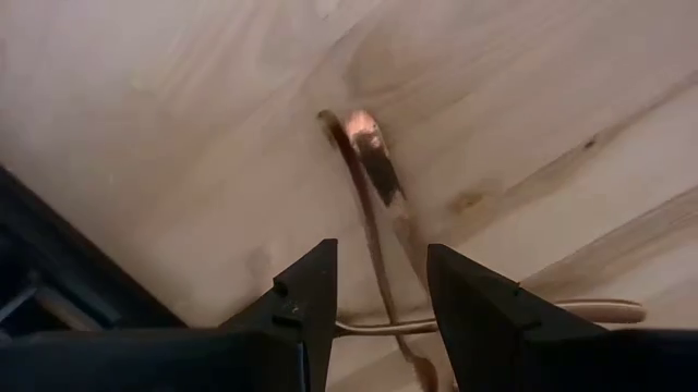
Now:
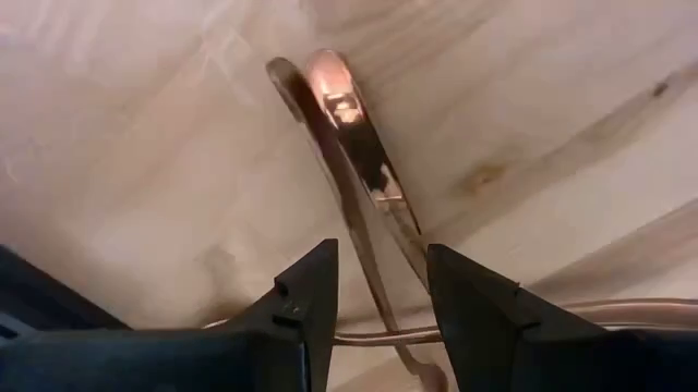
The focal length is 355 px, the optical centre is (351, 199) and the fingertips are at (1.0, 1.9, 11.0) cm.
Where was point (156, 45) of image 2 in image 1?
[238, 97]
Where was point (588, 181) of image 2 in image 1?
[543, 207]
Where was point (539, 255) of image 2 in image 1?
[511, 264]
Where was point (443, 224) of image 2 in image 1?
[436, 237]
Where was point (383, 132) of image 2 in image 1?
[396, 165]
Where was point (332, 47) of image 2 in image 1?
[362, 107]
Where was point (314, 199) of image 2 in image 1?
[339, 213]
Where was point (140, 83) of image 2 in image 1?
[221, 122]
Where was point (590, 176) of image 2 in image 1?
[545, 204]
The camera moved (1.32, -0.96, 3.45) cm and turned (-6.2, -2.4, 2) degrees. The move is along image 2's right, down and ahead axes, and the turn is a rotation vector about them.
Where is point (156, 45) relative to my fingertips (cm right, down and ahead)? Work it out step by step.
In image 1: (238, 97)
Lens distortion: small
With the camera's turn undone = (238, 97) rotated by (6.2, 2.4, -2) degrees = (246, 59)
Parallax in x = 246 − 156 = 90 px
Pixels from centre = 246 − 351 = -105 px
Depth = (focal length × move right − pixels from centre × move ahead) ÷ parallax = (355 × 1.32 − (-105) × 3.45) ÷ 90 = (468.6 − (-362.25)) ÷ 90 = 830.85 ÷ 90 = 9.2 cm
Right of the camera ≈ -5.2 cm
Down from the camera ≈ -4.1 cm
Offset = (right, down, depth) − fingertips = (-5.2, -4.1, 9.2) − (1.0, 1.9, 11.0) = (-6.2, -6.0, -1.8) cm
If I closed now, would that point be between the fingertips? no
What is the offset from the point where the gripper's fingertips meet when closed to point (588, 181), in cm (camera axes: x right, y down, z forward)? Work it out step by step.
In image 1: (543, 207)
Lens distortion: small
With the camera's turn undone = (543, 207) rotated by (6.2, 2.4, -2) degrees = (563, 161)
Parallax in x = 563 − 588 = -25 px
Pixels from centre = 563 − 351 = 212 px
Depth = (focal length × move right − pixels from centre × move ahead) ÷ parallax = (355 × 1.32 − 212 × 3.45) ÷ (-25) = (468.6 − 731.4) ÷ (-25) = -262.8 ÷ (-25) = 10.5 cm
Right of the camera = (x − centre x) × depth ÷ focal length = (588 − 351) × 10.5 ÷ 355 = 7.0 cm
Down from the camera = (y − centre y) × depth ÷ focal length = (181 − 199) × 10.5 ÷ 355 = -0.5 cm
Offset = (right, down, depth) − fingertips = (7.0, -0.5, 10.5) − (1.0, 1.9, 11.0) = (6.0, -2.4, -0.5) cm
If I closed now, would that point be between the fingertips? no
